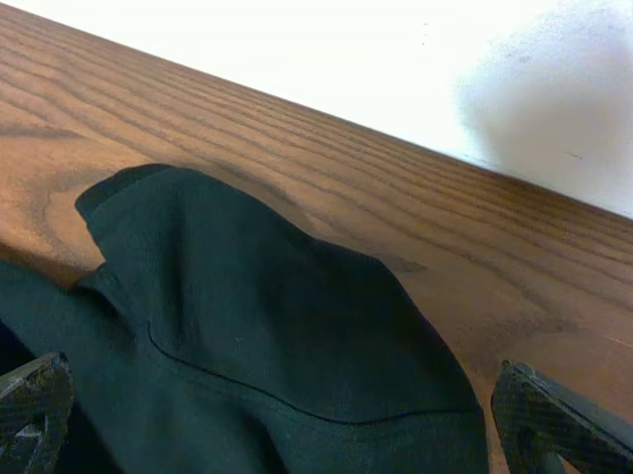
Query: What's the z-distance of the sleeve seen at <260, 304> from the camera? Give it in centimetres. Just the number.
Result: 20.3
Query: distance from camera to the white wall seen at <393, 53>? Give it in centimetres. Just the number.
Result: 18.6
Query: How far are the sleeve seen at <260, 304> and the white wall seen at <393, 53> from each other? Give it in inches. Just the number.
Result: 5.0
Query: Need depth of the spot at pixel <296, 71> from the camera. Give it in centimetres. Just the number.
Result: 21.9
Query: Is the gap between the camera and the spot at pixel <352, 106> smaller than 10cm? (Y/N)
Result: N.
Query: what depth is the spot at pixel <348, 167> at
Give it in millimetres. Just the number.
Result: 234
